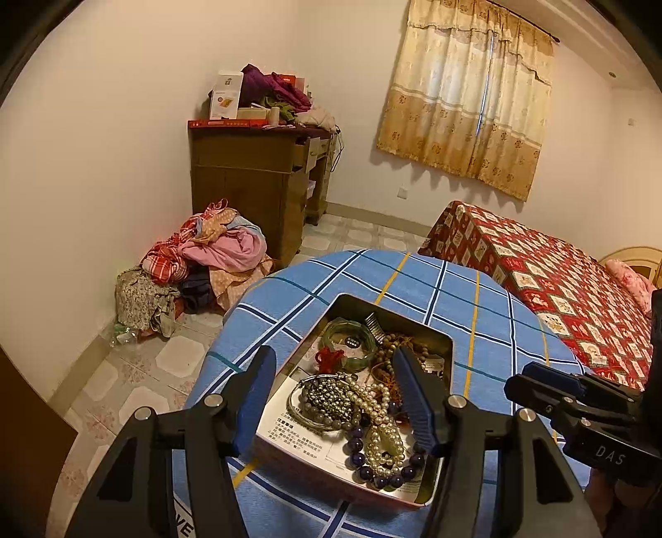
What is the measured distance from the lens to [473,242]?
0.94 metres

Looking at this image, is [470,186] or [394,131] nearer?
[394,131]

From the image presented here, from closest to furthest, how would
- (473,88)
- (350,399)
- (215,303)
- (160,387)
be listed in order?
(350,399) < (160,387) < (215,303) < (473,88)

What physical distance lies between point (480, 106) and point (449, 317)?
2.17 metres

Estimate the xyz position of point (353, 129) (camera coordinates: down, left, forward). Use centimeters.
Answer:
(-132.5, -16.4, 187.7)

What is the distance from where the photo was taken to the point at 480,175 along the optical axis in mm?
1722

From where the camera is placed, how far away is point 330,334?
293 mm

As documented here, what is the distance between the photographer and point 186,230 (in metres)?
1.06

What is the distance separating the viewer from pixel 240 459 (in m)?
0.16

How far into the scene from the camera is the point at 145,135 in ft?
2.30

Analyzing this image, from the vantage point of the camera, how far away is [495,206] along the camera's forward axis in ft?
6.49

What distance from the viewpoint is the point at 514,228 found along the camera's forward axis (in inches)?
42.34

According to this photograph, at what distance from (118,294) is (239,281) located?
57.0 centimetres

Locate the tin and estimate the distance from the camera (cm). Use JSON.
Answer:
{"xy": [431, 483], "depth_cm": 13.6}

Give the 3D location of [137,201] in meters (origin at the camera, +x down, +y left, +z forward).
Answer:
(-0.357, 0.839, 0.804)

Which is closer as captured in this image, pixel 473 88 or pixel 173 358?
pixel 173 358

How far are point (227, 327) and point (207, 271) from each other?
2.871 feet

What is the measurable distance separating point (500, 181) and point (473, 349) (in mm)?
2180
